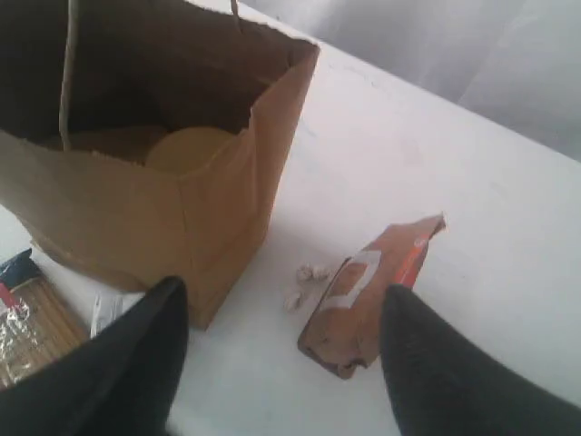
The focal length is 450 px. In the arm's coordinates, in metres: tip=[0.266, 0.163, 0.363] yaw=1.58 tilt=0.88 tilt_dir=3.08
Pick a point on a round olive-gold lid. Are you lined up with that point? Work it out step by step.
Round olive-gold lid: pixel (185, 150)
Spot straight below the gripper: (249, 415)
Error right in the image ≈ -0.066 m
Error up in the image ≈ 0.187 m
Image right, in the arm's axes = (cos(yaw), sin(yaw)) = (cos(1.58), sin(1.58)) = (-0.009, 1.000)
Image up, in the arm's axes = (-sin(yaw), cos(yaw)) = (-1.000, -0.009)
Move = error right * image right + error up * image up = -0.066 * (-0.009, 1.000) + 0.187 * (-1.000, -0.009) = (-0.186, -0.068) m
New position = tip + move = (0.266, 0.163) + (-0.186, -0.068) = (0.080, 0.095) m
Length of the move = sqrt((-0.186)^2 + (-0.068)^2) = 0.198 m
Lined up (within 0.02 m)? 0.198 >= 0.02, so no
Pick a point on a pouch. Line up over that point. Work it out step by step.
Pouch: pixel (363, 296)
Spot straight below the gripper: (249, 415)
Error right in the image ≈ 0.085 m
Error up in the image ≈ 0.078 m
Image right, in the arm's axes = (cos(yaw), sin(yaw)) = (cos(1.58), sin(1.58)) = (-0.009, 1.000)
Image up, in the arm's axes = (-sin(yaw), cos(yaw)) = (-1.000, -0.009)
Move = error right * image right + error up * image up = 0.085 * (-0.009, 1.000) + 0.078 * (-1.000, -0.009) = (-0.079, 0.084) m
New position = tip + move = (0.266, 0.163) + (-0.079, 0.084) = (0.187, 0.247) m
Length of the move = sqrt((-0.079)^2 + 0.084^2) = 0.115 m
Lined up already (within 0.02 m)? 0.115 >= 0.02, so no
